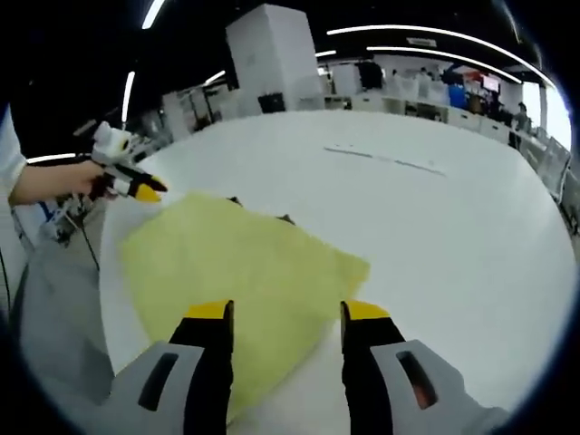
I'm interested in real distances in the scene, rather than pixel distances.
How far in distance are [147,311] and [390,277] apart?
27.2 cm

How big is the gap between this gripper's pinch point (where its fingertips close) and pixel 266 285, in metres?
0.059

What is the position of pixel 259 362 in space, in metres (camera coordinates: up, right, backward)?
(-0.112, -0.021, -0.118)

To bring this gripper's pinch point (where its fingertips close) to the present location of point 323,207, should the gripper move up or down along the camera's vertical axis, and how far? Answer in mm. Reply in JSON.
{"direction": "up", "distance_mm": 70}

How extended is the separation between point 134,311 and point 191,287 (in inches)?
3.92

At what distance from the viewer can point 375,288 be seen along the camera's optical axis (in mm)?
152

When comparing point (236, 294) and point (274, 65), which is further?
point (274, 65)

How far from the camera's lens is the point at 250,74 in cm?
251.6

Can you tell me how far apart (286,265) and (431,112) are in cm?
460.5

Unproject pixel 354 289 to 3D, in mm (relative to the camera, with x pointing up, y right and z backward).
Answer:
(-63, 60, -156)

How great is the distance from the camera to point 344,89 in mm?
1929

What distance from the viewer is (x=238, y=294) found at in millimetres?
174

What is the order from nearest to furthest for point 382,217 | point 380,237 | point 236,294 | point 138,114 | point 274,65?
point 236,294, point 380,237, point 382,217, point 274,65, point 138,114

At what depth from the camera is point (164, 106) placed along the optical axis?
460.3cm

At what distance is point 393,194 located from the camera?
25.4cm

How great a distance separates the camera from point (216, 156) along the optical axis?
60.9 cm

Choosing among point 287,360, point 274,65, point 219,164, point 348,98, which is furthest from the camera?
point 274,65

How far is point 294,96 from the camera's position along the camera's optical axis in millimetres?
2510

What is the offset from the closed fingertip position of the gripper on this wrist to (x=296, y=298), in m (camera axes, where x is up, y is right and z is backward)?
(-0.015, -0.003, -0.031)

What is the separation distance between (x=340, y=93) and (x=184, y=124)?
5.754 meters

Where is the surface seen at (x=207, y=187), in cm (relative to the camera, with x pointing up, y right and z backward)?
(7.1, -18.1, -40.6)

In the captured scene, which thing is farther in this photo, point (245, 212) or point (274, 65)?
point (274, 65)

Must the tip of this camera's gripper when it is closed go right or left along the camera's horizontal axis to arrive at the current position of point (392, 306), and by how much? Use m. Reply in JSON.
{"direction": "right", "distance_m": 0.079}

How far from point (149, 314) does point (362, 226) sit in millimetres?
281

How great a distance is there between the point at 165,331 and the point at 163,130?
22.578 ft

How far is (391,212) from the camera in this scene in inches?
8.82
